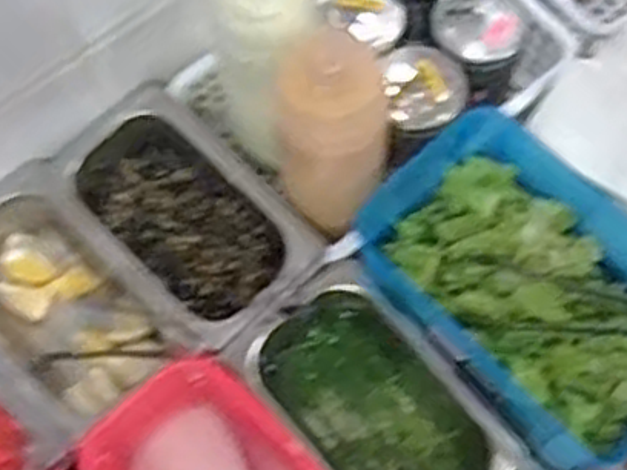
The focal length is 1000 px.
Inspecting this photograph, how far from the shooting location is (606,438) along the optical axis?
605 mm

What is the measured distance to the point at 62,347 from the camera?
68.3cm

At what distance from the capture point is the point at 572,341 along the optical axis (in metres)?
0.613

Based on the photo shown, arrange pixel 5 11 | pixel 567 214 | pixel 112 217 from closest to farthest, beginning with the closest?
pixel 5 11 → pixel 567 214 → pixel 112 217

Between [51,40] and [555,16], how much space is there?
335mm

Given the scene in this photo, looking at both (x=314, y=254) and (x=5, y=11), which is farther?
(x=314, y=254)

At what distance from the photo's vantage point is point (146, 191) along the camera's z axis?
2.270ft

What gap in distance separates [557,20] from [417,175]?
0.507ft

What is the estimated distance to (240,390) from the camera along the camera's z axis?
59.6 centimetres

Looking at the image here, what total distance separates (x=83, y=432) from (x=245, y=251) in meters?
0.160

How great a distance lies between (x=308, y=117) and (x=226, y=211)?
13.4 centimetres

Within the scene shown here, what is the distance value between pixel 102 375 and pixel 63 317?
0.200 feet

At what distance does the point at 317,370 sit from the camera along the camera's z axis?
64.2cm

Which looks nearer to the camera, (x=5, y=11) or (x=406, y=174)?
(x=5, y=11)

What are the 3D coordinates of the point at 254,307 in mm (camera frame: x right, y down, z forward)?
(-37, 46, 629)

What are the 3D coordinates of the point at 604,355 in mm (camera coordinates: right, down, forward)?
(182, 75, 612)

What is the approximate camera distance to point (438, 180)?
65.0 centimetres

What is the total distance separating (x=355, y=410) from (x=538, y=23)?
29.8 centimetres

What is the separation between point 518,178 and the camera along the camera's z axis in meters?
0.641

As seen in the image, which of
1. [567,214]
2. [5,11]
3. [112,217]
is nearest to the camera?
[5,11]

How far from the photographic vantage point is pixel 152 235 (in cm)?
68.5

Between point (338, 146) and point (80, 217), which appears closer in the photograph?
point (338, 146)

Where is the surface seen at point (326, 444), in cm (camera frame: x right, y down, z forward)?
(0.8, 13.5, 63.5)
